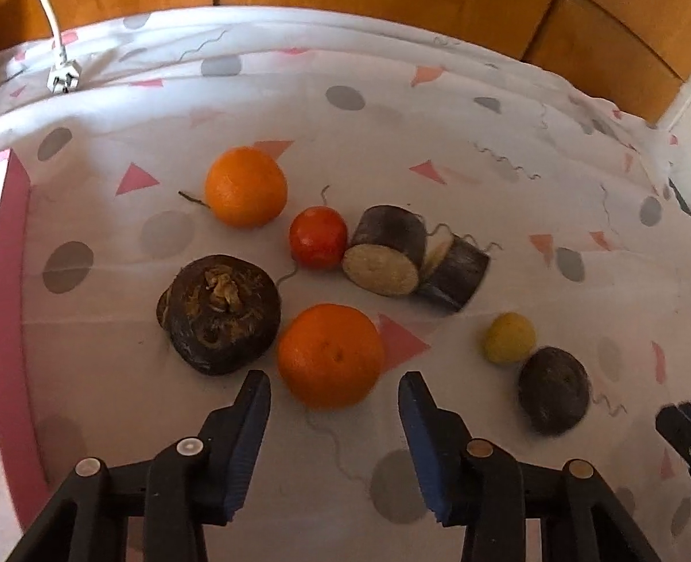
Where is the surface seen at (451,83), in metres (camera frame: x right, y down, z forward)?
(0.092, -0.169, 0.259)

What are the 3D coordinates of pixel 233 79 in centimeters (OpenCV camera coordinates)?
(-8.0, -14.7, 21.8)

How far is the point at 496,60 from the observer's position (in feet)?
1.14

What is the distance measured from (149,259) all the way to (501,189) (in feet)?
0.76

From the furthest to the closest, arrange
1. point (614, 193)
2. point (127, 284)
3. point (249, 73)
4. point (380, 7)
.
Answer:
1. point (380, 7)
2. point (614, 193)
3. point (249, 73)
4. point (127, 284)

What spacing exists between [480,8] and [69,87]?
44.1 centimetres

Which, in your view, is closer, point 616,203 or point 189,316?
point 189,316

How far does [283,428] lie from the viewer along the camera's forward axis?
0.416 ft

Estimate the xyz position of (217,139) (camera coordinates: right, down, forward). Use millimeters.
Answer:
(-80, -90, 199)

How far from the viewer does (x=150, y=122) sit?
0.20 m

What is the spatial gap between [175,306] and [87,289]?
0.193 feet

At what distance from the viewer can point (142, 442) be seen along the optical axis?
10.9 cm

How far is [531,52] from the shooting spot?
354 millimetres

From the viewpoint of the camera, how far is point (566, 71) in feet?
1.23

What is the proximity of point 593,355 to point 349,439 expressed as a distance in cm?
16.3

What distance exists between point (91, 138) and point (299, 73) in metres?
0.16

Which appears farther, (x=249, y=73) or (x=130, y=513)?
(x=249, y=73)

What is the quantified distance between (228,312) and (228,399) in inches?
1.41

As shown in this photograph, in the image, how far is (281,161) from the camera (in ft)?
0.66

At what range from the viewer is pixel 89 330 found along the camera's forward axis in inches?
4.89

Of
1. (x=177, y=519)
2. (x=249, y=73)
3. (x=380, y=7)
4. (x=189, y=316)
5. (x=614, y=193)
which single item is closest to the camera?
(x=177, y=519)

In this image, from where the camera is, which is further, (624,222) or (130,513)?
(624,222)

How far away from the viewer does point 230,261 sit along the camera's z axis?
5.31 inches
